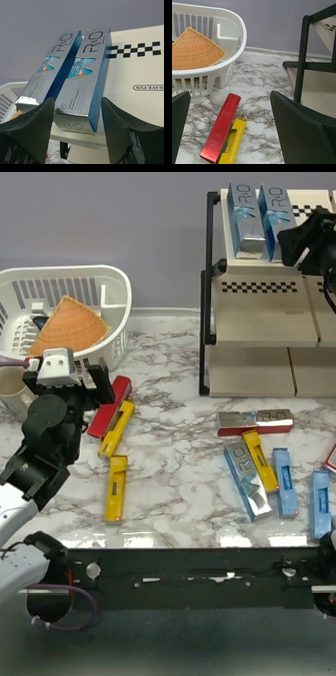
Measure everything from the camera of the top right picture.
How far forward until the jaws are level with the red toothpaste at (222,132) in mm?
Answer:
45 mm
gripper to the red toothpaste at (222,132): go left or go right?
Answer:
left
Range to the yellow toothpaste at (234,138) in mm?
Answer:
369 mm
